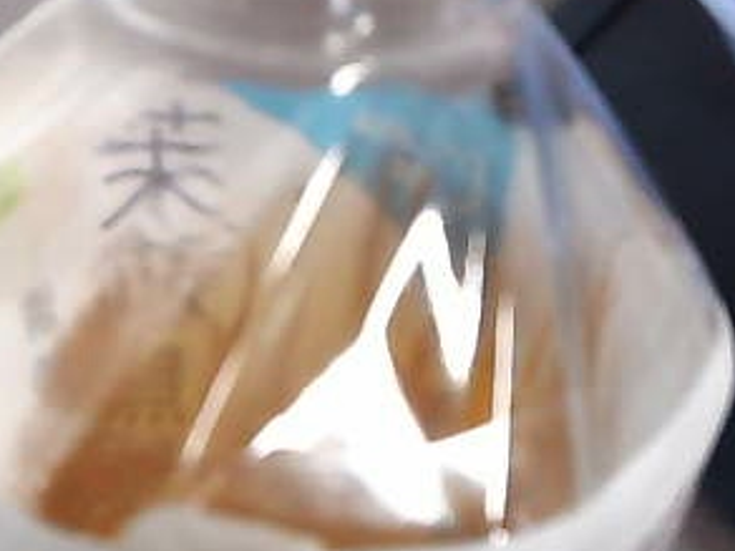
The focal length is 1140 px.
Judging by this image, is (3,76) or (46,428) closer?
(46,428)

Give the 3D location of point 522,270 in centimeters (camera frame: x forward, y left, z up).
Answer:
(22.6, -3.0, 0.1)

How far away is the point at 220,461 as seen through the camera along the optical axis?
0.193 meters

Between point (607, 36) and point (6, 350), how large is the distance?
16.0 cm

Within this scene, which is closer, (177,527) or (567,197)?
(177,527)

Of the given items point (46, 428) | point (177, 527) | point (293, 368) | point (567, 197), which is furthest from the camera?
point (567, 197)

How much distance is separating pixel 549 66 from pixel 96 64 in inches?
4.54

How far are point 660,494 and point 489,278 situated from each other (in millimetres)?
51

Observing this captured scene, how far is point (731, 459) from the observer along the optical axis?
0.791ft

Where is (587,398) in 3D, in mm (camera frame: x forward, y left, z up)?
(208, -39, -22)

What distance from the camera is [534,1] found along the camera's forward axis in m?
0.289

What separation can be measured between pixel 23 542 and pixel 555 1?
249 millimetres

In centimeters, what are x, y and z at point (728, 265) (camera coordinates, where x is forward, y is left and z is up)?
(25.3, -7.6, 0.2)

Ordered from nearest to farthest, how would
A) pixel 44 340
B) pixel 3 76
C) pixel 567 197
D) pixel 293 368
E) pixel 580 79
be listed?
pixel 44 340, pixel 293 368, pixel 567 197, pixel 580 79, pixel 3 76

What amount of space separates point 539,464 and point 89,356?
0.262 ft

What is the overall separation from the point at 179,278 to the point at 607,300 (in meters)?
0.083

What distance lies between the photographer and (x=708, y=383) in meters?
0.261

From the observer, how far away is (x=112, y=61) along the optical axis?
0.289 meters

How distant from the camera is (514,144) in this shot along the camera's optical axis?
25.3 centimetres

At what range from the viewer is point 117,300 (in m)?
0.212

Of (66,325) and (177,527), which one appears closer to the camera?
(177,527)

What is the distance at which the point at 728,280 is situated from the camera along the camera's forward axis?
25.2 centimetres

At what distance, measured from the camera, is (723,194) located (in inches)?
10.14
